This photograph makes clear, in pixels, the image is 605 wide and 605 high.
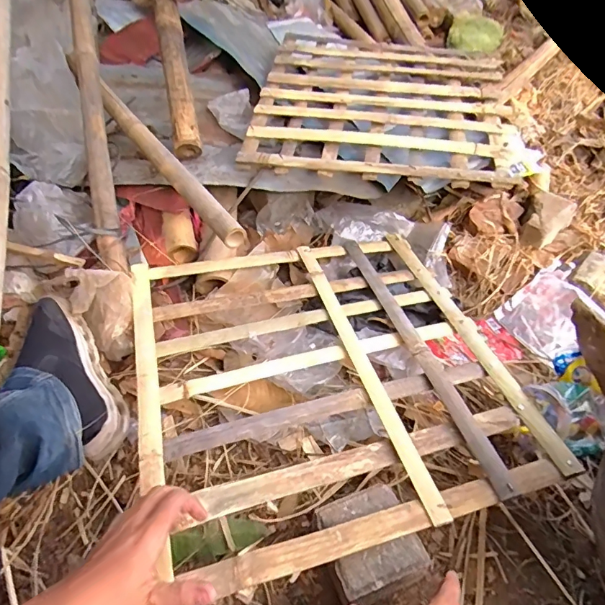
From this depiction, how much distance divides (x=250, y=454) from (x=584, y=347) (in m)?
0.527

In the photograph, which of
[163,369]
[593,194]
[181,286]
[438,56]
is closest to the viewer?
[163,369]

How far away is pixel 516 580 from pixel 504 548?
0.115 ft

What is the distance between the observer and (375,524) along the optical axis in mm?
501

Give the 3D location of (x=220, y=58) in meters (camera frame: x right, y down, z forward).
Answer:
(-0.229, -0.678, 1.273)

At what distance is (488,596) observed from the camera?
1.706 feet

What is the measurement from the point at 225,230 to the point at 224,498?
0.403m

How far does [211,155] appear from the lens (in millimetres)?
1004

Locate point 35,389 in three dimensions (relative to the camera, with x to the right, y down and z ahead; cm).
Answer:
(-33.9, 11.0, 58.1)

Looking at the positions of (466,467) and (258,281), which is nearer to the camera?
(466,467)

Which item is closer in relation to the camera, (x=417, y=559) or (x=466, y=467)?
(x=417, y=559)

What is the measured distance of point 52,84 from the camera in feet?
3.519

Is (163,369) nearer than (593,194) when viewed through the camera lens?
Yes

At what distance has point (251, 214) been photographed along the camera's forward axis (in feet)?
3.181

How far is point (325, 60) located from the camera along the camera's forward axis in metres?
1.220

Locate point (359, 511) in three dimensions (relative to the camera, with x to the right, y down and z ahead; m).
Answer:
(0.065, 0.240, 0.526)

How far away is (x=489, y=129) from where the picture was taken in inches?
37.95

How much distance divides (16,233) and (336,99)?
2.395 feet

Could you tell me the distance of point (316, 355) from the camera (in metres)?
0.686

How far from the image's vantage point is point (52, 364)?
25.37 inches

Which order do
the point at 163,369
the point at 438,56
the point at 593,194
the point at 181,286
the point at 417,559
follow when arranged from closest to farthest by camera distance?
the point at 417,559 < the point at 163,369 < the point at 181,286 < the point at 593,194 < the point at 438,56

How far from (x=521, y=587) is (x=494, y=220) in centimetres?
66.4

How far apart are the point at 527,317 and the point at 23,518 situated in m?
0.828
